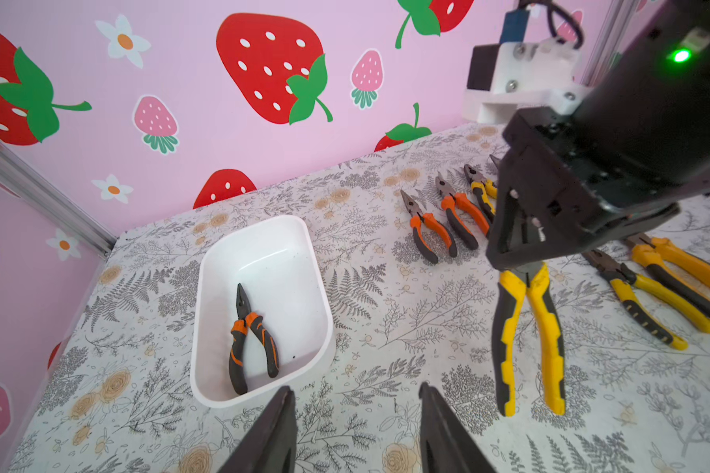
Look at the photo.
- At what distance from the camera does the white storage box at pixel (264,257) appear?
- 44.2 cm.
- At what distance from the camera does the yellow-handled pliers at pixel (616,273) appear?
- 31.0 cm.
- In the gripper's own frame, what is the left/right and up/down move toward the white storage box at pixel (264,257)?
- Left: 16.6 cm, then down: 12.8 cm.
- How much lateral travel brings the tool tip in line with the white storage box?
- Left: 16.6 cm.
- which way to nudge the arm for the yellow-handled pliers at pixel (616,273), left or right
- Right.
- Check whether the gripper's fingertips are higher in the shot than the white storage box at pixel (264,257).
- No.
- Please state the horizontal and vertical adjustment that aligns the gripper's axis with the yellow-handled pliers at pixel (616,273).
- Right: 29.6 cm, then down: 7.9 cm.
